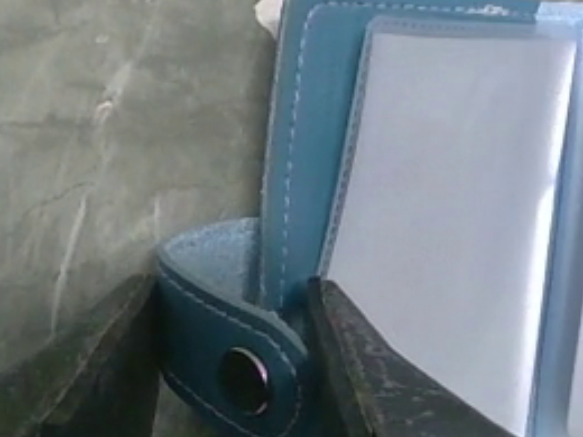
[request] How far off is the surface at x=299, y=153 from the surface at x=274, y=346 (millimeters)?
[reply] 38 millimeters.
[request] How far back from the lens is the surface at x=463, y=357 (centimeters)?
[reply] 17.6 centimeters.
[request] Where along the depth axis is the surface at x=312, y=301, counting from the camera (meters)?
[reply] 0.139 meters.
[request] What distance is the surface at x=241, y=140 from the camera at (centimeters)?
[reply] 15.5 centimeters.
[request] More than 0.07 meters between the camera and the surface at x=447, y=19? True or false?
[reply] True.
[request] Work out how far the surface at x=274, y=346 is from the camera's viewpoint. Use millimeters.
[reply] 124 millimeters.
